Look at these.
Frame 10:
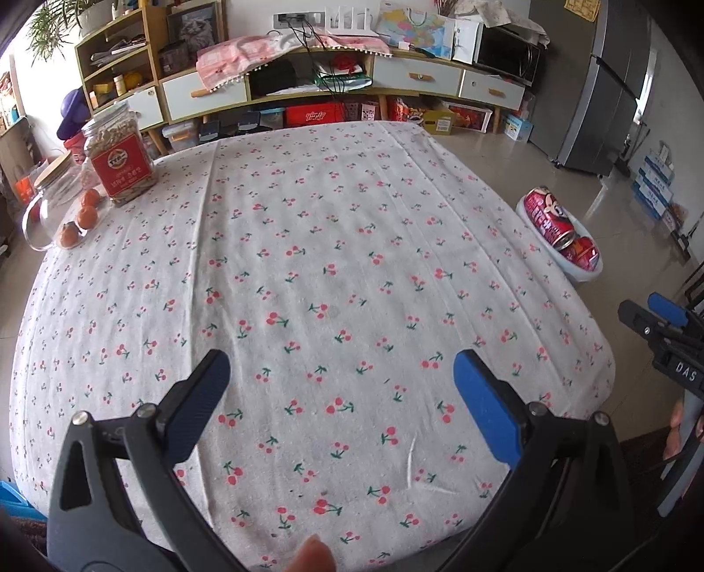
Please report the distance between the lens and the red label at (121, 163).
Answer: About 27.1 cm.
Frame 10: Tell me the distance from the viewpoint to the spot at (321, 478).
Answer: The depth is 14.2 cm.
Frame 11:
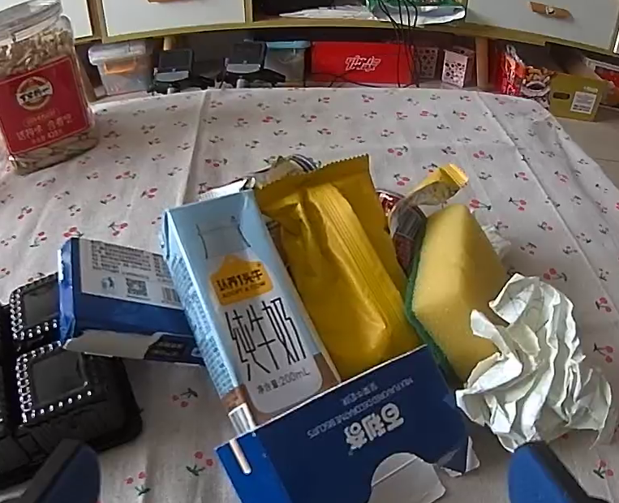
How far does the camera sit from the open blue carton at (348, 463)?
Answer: The camera is 18.4 cm from the open blue carton at (348, 463).
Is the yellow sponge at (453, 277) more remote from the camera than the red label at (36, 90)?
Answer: No.
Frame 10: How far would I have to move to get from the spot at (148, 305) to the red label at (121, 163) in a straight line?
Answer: Best guess: 24.1 cm.
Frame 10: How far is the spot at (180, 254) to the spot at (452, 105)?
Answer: I'd say 150.7 cm.
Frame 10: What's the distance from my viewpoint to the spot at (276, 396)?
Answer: 17.8 cm from the camera.
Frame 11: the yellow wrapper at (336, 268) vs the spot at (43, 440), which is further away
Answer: The yellow wrapper at (336, 268).
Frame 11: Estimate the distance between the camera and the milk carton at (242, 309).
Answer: About 22.1 cm.
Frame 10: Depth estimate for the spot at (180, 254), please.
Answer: 25.2 cm or so.
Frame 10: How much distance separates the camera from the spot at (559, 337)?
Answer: I'd say 20.0 cm.
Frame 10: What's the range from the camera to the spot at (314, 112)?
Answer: 111.0 cm, roughly.
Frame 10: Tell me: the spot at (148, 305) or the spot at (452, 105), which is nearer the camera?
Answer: The spot at (148, 305) sits closer.
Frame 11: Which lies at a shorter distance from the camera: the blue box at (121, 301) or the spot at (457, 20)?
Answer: The blue box at (121, 301), by the look of it.
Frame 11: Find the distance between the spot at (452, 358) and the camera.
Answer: It's 22.8 cm away.
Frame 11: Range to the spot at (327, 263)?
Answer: Approximately 25.4 cm.
